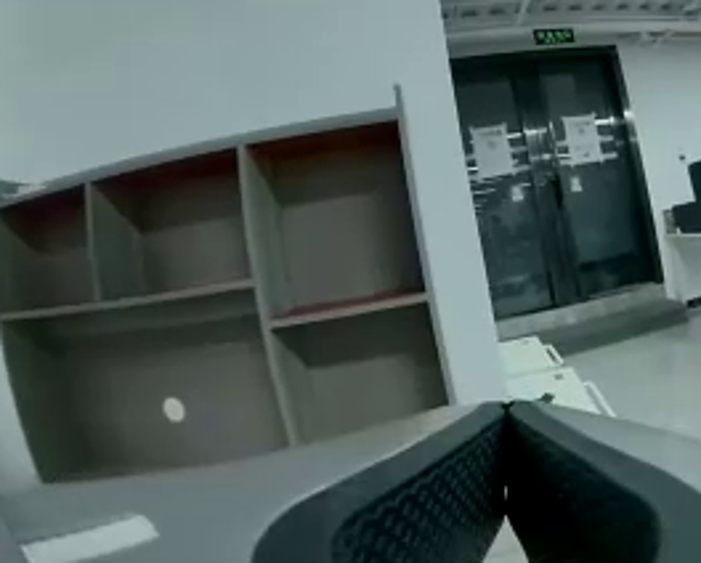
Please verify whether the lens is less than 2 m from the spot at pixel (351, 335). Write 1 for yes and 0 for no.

1

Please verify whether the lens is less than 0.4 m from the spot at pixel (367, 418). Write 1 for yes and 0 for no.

0

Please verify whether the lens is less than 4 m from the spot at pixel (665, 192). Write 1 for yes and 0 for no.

1

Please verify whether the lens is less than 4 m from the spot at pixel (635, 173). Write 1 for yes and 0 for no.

1

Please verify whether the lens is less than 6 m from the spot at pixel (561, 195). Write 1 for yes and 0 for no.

1

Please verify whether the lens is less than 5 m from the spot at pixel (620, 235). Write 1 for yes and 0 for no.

1

